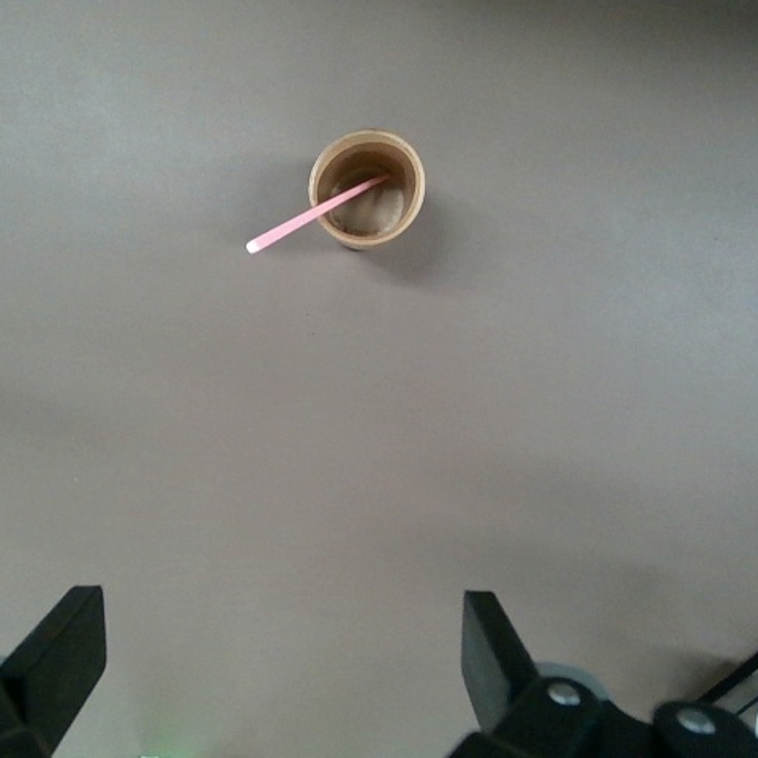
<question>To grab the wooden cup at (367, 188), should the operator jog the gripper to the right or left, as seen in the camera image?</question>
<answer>right</answer>
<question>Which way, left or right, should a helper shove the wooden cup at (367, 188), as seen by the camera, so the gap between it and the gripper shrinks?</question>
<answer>left</answer>
